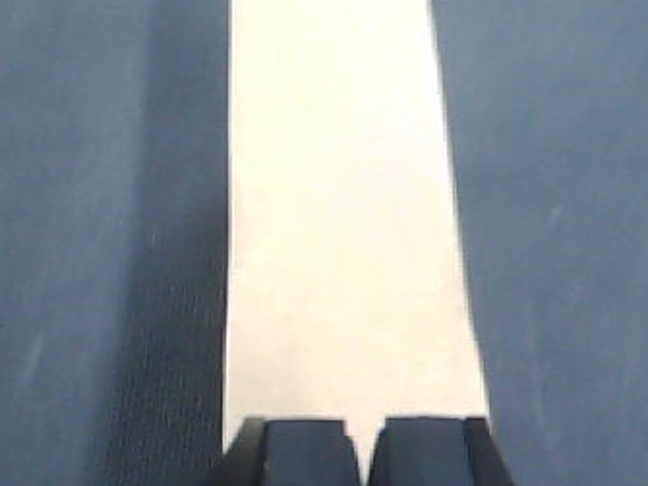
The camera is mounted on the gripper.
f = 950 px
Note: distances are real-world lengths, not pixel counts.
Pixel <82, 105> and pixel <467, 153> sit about 18.0 centimeters from each other.
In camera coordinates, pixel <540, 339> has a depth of 38.5 centimeters.
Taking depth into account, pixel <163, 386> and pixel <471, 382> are 19.3 centimeters apart.
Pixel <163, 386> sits 37.0 centimeters from the camera.
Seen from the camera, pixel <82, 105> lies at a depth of 44.6 centimeters.
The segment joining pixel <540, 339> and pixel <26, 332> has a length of 20.5 centimeters.
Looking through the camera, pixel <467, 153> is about 43.6 centimeters away.
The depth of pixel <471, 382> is 20.3 centimeters.
